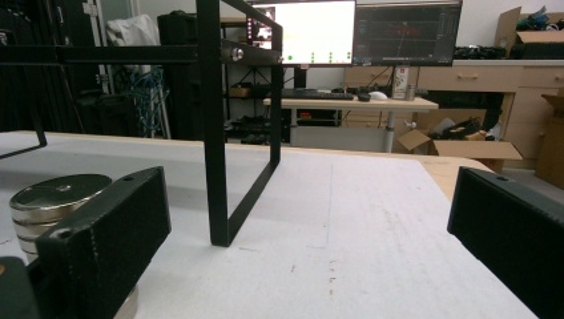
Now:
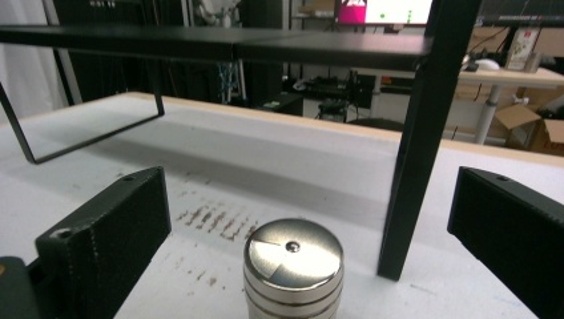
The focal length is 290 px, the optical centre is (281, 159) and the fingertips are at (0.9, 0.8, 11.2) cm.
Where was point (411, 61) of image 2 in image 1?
[192, 51]
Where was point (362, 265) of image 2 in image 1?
[201, 239]
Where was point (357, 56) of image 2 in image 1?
[157, 50]
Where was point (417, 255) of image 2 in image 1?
[255, 228]
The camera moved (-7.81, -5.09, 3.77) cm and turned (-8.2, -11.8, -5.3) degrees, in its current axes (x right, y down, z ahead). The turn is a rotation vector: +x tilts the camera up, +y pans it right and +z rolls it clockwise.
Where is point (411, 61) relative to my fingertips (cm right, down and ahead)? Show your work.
Same point in image 1: (192, 51)
Lens distortion: small
With the camera's turn undone = (192, 51) rotated by (8.2, 11.8, 5.3) degrees = (263, 1)
Parallax in x = 263 − 411 = -148 px
Pixels from centre = 263 − 281 = -18 px
Depth = (focal length × move right − pixels from centre × move ahead) ÷ parallax = (290 × (-7.81) − (-18) × 3.77) ÷ (-148) = (-2264.9 − (-67.86)) ÷ (-148) = -2197.04 ÷ (-148) = 14.8 cm
Right of the camera = (x − centre x) × depth ÷ focal length = (411 − 281) × 14.8 ÷ 290 = 6.6 cm
Down from the camera = (y − centre y) × depth ÷ focal length = (61 − 159) × 14.8 ÷ 290 = -5.0 cm
Offset = (right, down, depth) − fingertips = (6.6, -5.0, 14.8) − (0.9, 0.8, 11.2) = (5.7, -5.8, 3.6) cm
Between the fingers? no
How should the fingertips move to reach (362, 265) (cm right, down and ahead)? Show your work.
Same point in image 1: (201, 239)
Lens distortion: small
With the camera's turn undone = (201, 239) rotated by (8.2, 11.8, 5.3) degrees = (259, 189)
Parallax in x = 259 − 362 = -103 px
Pixels from centre = 259 − 281 = -22 px
Depth = (focal length × move right − pixels from centre × move ahead) ÷ parallax = (290 × (-7.81) − (-22) × 3.77) ÷ (-103) = (-2264.9 − (-82.94)) ÷ (-103) = -2181.96 ÷ (-103) = 21.2 cm
Right of the camera = (x − centre x) × depth ÷ focal length = (362 − 281) × 21.2 ÷ 290 = 5.9 cm
Down from the camera = (y − centre y) × depth ÷ focal length = (265 − 159) × 21.2 ÷ 290 = 7.7 cm
Offset = (right, down, depth) − fingertips = (5.9, 7.7, 21.2) − (0.9, 0.8, 11.2) = (5.0, 6.9, 10.0) cm
Between the fingers? no
